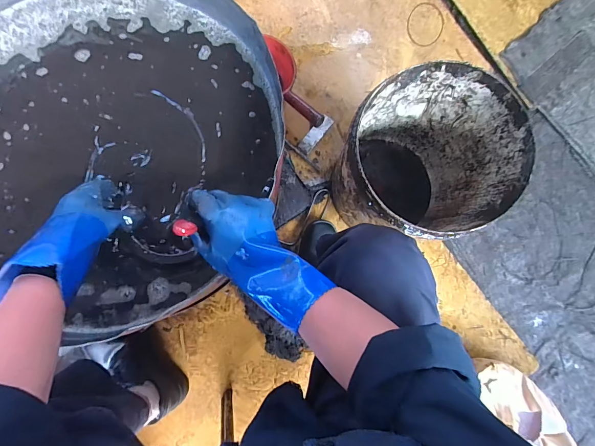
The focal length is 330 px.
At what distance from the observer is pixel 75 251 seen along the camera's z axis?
369mm

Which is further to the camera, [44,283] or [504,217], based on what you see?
[504,217]

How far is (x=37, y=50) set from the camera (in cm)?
50.8

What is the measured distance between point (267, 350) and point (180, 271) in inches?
14.22

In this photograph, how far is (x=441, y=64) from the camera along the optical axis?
1.851 ft

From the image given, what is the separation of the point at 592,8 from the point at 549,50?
202 millimetres

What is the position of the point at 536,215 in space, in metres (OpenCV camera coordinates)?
(0.580, -0.019, 0.806)

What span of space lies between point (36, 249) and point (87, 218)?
0.083 m

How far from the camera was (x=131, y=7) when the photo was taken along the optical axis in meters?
0.532

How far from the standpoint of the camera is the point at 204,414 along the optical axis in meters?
0.741

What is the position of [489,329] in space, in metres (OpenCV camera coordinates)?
(0.440, 0.244, 0.761)

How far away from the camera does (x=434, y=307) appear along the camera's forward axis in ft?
1.240

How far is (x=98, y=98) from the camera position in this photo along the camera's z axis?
51.1 cm

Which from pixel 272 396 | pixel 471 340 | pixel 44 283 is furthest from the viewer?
pixel 471 340

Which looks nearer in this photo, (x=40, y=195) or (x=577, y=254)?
(x=40, y=195)

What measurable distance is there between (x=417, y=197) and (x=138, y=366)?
2.413ft

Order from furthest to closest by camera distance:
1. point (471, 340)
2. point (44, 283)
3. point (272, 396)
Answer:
point (471, 340)
point (272, 396)
point (44, 283)

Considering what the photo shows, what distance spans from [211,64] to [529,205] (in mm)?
787

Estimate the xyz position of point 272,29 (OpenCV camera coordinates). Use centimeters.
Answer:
(-6.5, -50.3, 86.5)

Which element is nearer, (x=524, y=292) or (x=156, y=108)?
(x=156, y=108)

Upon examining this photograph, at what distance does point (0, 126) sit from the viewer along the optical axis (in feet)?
1.609

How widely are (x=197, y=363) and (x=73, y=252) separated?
0.486m

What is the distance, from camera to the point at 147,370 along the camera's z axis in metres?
0.682
